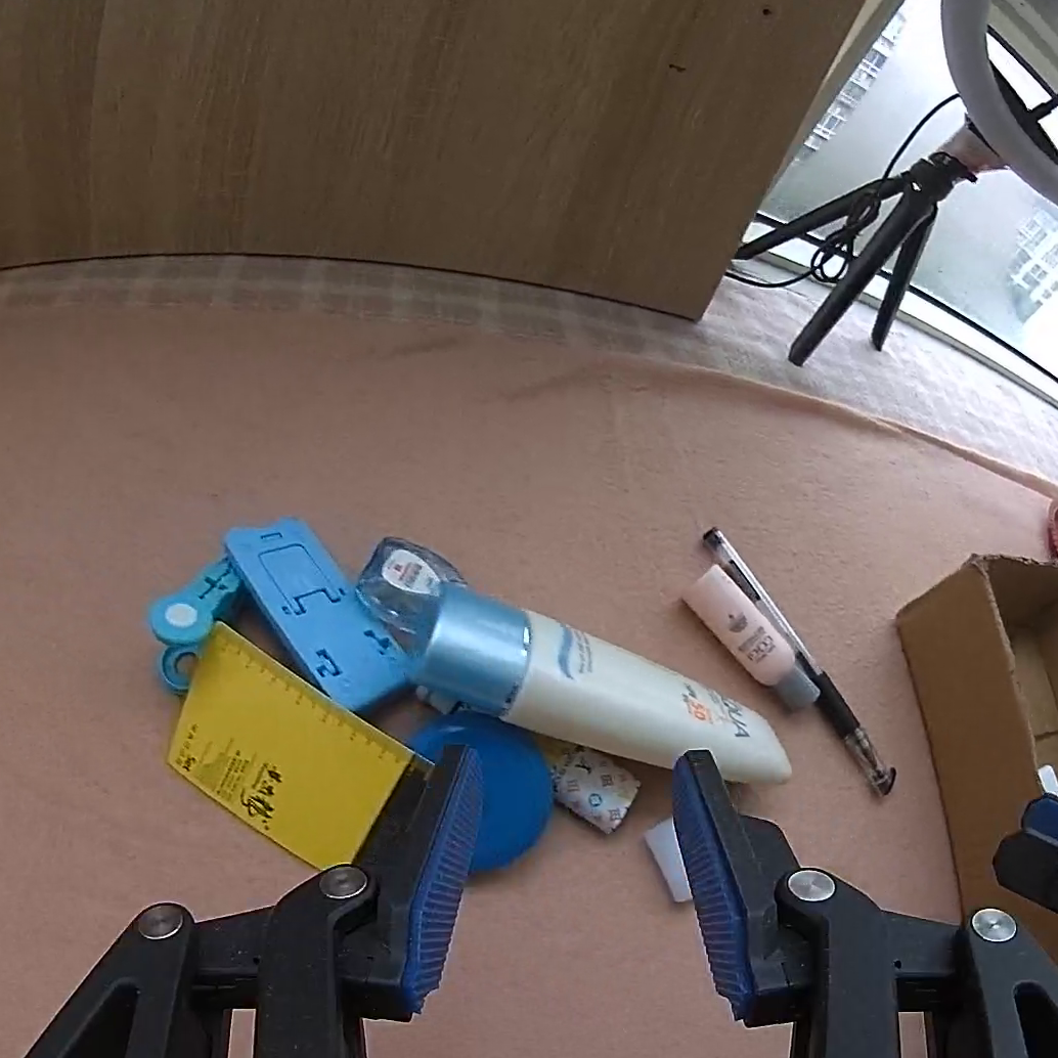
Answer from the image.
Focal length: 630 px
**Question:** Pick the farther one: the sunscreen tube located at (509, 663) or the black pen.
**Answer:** black pen

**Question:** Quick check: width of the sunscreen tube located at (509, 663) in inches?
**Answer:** 1.3

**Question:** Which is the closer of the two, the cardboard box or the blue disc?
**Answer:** blue disc

